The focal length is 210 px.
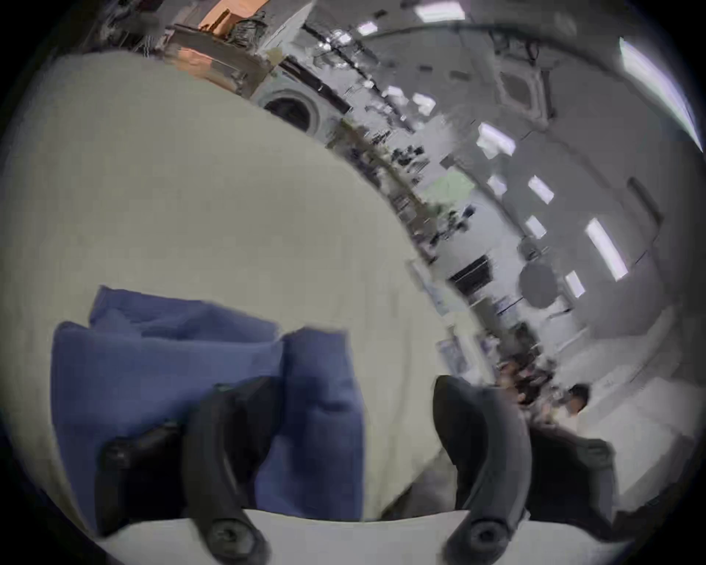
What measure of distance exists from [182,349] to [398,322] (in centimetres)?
35.9

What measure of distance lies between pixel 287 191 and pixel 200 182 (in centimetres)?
17.9

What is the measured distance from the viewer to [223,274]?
17.6cm

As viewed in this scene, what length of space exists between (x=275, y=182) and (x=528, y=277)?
146.25 inches

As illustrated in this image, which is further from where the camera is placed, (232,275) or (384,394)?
(384,394)

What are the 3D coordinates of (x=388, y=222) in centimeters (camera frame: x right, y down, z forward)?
(15.3, -26.1, 86.7)

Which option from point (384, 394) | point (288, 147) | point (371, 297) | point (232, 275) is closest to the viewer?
point (232, 275)

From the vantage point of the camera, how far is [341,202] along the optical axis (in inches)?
21.32

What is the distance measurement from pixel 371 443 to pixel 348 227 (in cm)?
42.7

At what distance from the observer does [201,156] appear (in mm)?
221

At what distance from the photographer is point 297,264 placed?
0.892ft

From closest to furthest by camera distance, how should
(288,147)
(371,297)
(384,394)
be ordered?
(384,394), (371,297), (288,147)

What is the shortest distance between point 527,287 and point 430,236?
222.4 centimetres

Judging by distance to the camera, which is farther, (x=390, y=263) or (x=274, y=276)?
(x=390, y=263)

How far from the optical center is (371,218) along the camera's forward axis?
674 mm

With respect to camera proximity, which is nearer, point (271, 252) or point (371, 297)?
point (271, 252)

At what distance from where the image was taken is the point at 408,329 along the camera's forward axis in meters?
0.418

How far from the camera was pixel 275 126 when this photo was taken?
55.8 cm

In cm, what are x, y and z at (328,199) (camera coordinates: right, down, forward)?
(-6.0, -20.9, 49.2)

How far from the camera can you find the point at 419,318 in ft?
1.622

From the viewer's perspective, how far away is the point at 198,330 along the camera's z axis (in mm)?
129

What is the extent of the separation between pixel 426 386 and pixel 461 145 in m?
8.075

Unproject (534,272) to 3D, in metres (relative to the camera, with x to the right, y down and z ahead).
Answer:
(2.875, -0.165, 2.521)
